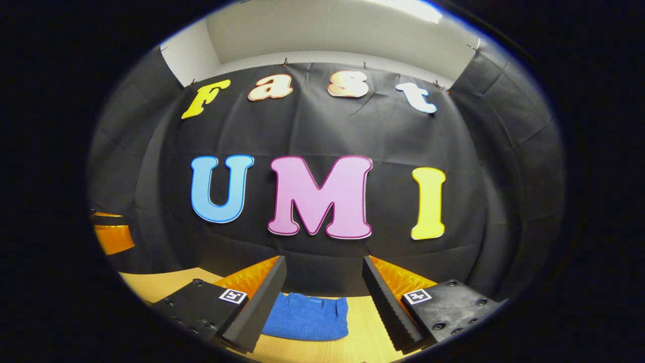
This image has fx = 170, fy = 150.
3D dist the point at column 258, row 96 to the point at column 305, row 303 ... 1073 millimetres.
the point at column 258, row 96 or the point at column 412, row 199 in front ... The point at column 412, row 199.
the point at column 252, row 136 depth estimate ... 611 millimetres.
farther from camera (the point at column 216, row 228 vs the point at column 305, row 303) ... The point at column 216, row 228.
